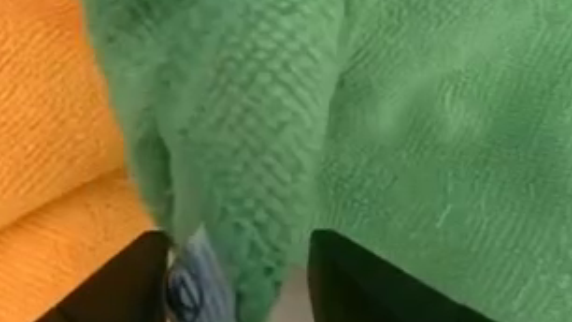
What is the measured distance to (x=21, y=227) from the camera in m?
0.149

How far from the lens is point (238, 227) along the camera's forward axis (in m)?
0.087

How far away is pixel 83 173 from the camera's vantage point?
0.479 feet

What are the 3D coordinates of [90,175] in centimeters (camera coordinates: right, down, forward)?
(-4.9, 0.4, 14.8)

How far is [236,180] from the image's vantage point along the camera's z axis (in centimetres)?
8.6

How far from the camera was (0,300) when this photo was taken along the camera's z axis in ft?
0.482

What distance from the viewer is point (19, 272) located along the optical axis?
14.8cm

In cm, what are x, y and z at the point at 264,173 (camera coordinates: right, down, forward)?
(-0.3, 0.2, 8.7)

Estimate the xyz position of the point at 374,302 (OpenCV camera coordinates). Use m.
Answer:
(0.011, 0.018, 0.081)

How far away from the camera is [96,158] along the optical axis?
0.478 feet

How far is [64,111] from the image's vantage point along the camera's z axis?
14.1cm

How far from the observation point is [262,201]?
0.088m
